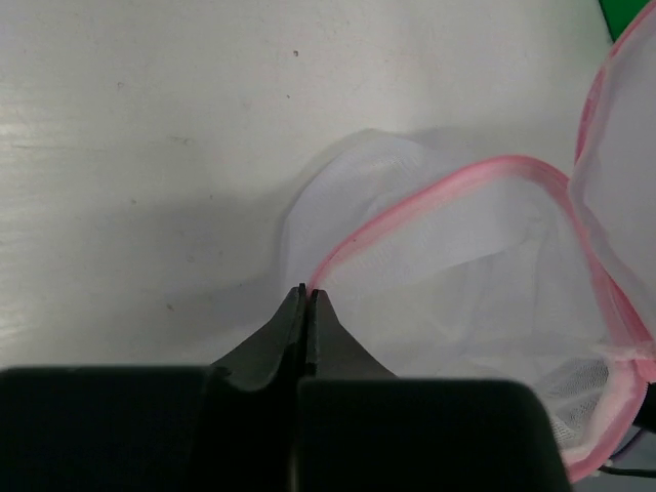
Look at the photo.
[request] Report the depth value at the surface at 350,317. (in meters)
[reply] Maybe 0.242 m.
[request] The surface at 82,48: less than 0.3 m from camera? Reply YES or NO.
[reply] YES
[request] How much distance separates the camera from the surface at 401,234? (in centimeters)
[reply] Somewhere near 24.9 cm.
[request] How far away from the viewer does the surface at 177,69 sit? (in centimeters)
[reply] Around 17.7 cm.
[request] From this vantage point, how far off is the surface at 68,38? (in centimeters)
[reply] It's roughly 15.5 cm from the lens.
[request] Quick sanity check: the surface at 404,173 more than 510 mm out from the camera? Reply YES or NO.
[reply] NO
